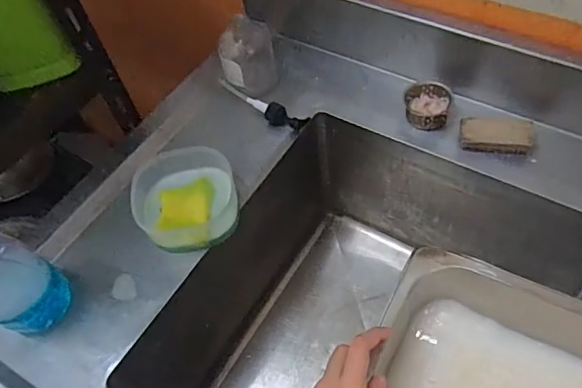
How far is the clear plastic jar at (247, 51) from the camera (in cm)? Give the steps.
Edges: (239, 14), (253, 97)
Actual size: about 13.4 cm
Apparent size = sqrt((253 - 239)^2 + (97 - 14)^2) = 84 px
Focal length: about 490 px
Distance = focal length * actual size / apparent size = 490 * 13.4 / 84 = 78.2 cm
